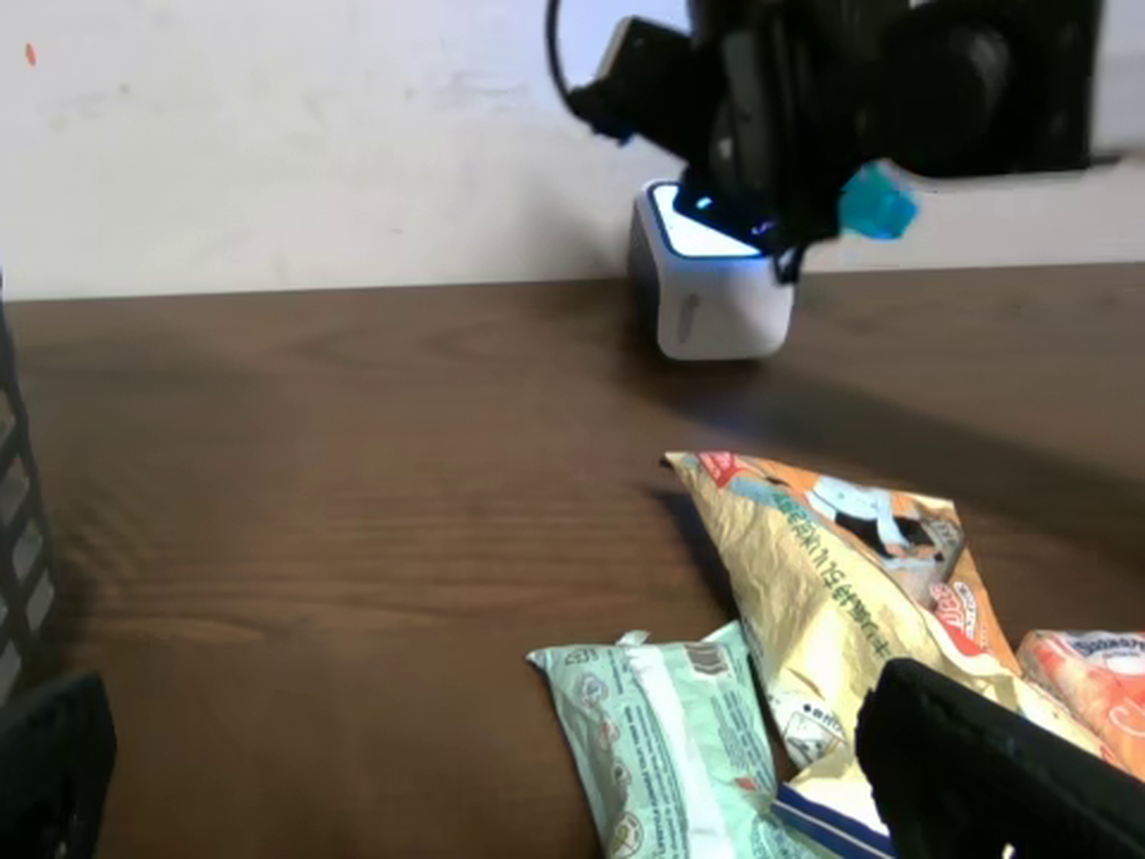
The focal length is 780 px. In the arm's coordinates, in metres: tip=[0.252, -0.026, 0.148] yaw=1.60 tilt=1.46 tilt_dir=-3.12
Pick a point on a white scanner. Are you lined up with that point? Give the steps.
White scanner: at (714, 287)
Going straight down, the gripper lands: below the picture
Gap right in the picture ≈ 0.142 m
Gap up in the picture ≈ 0.381 m
Picture right, in the arm's axes = (cos(yaw), sin(yaw)) = (cos(1.60), sin(1.60)) = (-0.029, 1.000)
Picture up, in the arm's axes = (-sin(yaw), cos(yaw)) = (-1.000, -0.029)
Move = gap right · picture right + gap up · picture up = 0.142 · (-0.029, 1.000) + 0.381 · (-1.000, -0.029) = (-0.385, 0.131) m
New position = tip + move = (0.252, -0.026) + (-0.385, 0.131) = (-0.133, 0.105) m
Length of the move = √((-0.385)² + 0.131²) = 0.407 m
Lined up (within 0.02 m)? 0.407 ≥ 0.02, so no
